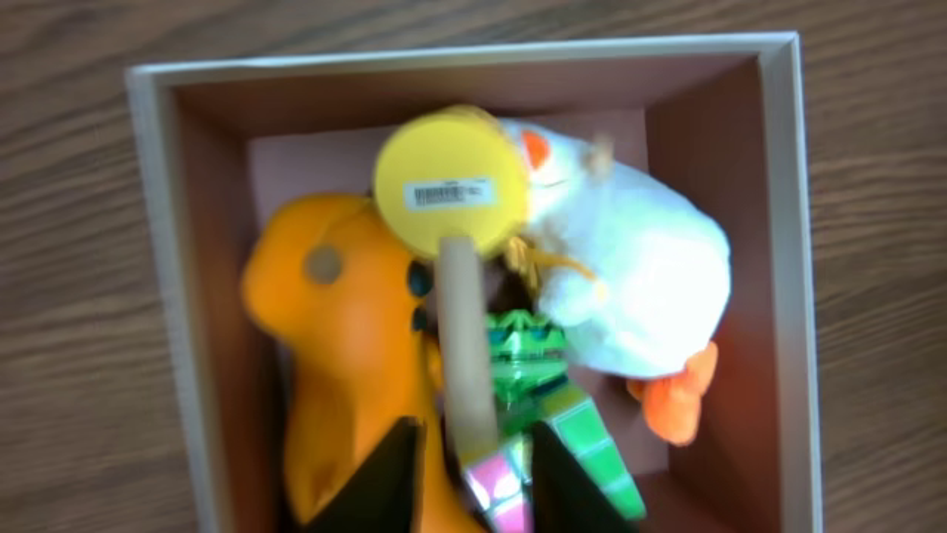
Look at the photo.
1.1 in wide hole, the pale wooden handle at (459, 271) pass or not
True or false?
True
I need the length of the pale wooden handle at (459, 271). Measure in inches. Round it.
3
